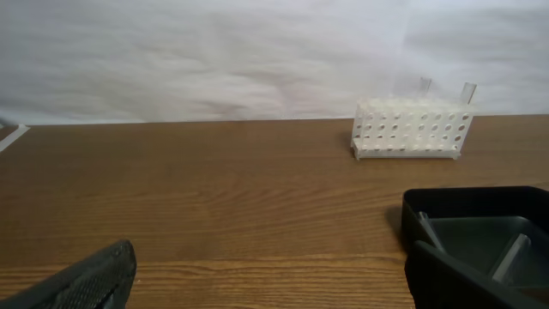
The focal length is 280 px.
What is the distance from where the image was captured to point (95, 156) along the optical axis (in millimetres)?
506

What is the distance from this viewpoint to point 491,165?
0.47 metres

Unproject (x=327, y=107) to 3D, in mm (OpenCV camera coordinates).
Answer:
(131, -108, 630)

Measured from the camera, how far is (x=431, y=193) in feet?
1.09

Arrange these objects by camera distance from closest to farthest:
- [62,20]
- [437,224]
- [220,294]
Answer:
[220,294] < [437,224] < [62,20]

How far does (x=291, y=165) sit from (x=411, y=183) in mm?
189

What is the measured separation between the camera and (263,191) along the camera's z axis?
41.0cm

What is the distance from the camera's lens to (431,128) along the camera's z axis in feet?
1.51

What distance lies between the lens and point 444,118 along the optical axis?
450 millimetres

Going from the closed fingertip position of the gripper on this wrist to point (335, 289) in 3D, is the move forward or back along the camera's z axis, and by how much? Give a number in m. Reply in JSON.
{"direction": "forward", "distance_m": 0.175}

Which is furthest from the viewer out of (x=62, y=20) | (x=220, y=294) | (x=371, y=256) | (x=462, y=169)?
(x=62, y=20)

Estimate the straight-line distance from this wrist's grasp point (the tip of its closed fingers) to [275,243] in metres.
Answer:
0.24

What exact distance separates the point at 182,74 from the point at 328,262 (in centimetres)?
47.3

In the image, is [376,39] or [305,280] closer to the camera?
[305,280]

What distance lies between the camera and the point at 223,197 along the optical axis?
0.40 meters

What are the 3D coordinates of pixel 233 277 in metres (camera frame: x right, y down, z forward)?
(-0.037, 0.127, 0.287)

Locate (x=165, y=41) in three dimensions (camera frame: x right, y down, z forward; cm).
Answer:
(-20.6, -22.7, 55.1)

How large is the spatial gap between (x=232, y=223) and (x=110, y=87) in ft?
1.47

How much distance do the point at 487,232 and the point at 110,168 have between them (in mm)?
558

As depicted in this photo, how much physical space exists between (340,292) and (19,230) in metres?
0.40

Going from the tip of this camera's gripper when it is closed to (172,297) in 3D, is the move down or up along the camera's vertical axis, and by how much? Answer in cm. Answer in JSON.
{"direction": "down", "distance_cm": 10.3}

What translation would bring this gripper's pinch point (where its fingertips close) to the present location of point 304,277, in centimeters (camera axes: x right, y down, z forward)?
(3.5, 9.0, 18.8)

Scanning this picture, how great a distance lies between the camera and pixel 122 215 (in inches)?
14.67

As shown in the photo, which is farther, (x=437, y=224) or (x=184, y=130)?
(x=184, y=130)

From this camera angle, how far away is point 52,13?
1.710 ft

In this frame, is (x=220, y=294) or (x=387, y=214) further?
(x=387, y=214)

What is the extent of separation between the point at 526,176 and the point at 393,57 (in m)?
0.31
